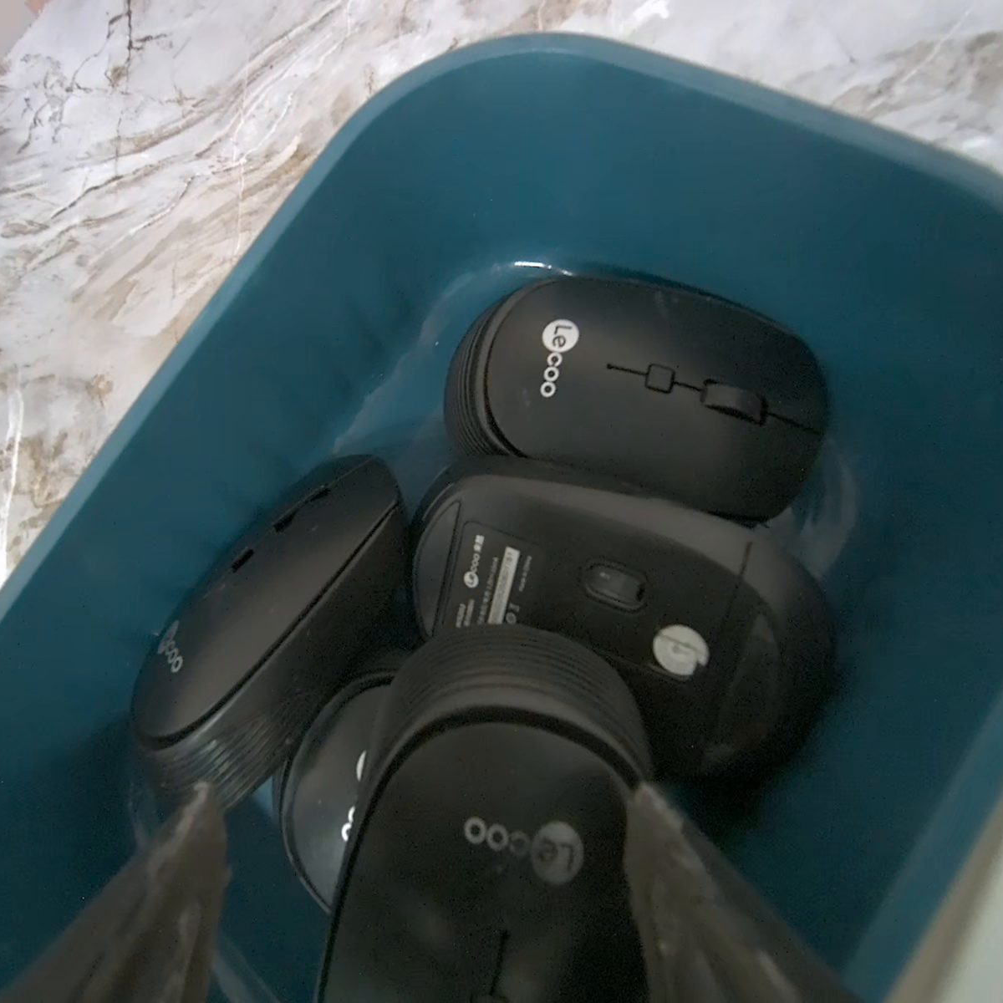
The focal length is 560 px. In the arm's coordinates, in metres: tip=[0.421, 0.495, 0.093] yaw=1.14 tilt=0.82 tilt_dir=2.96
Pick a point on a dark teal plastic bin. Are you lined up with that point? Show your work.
Dark teal plastic bin: at (678, 157)
Going straight down, the gripper lands at: (488, 776)
Error right in the picture ≈ 0.056 m
Error up in the picture ≈ 0.127 m
Picture right, in the arm's axes = (cos(yaw), sin(yaw)) = (cos(1.14), sin(1.14)) = (0.418, 0.909)
Picture up, in the arm's axes = (-sin(yaw), cos(yaw)) = (-0.909, 0.418)
Move = error right × picture right + error up × picture up = 0.056 × (0.418, 0.909) + 0.127 × (-0.909, 0.418) = (-0.092, 0.104) m
Goal = tip + move = (0.421, 0.495) + (-0.092, 0.104) = (0.329, 0.599) m
Length of the move = √((-0.092)² + 0.104²) = 0.139 m
Lined up (within 0.02 m)? 0.139 ≥ 0.02, so no
